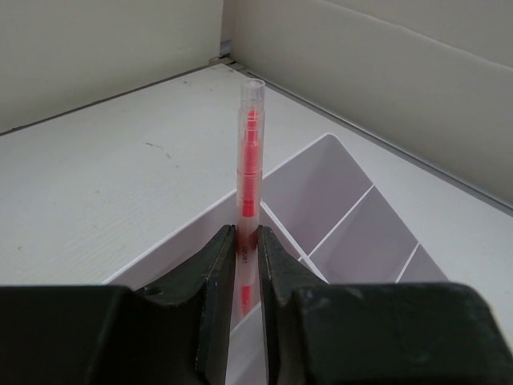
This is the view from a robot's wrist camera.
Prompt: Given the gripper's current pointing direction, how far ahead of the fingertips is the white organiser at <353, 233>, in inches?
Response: Roughly 2.3 in ahead of the tips.

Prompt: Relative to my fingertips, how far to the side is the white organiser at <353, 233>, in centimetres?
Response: 8.4 cm to the right, more or less.

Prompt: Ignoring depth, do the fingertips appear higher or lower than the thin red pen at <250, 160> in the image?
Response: The fingertips are lower in the image.

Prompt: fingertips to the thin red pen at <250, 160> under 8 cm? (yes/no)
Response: Yes.

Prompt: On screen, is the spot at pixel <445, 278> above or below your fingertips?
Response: In the shot, the spot at pixel <445, 278> is below the fingertips.

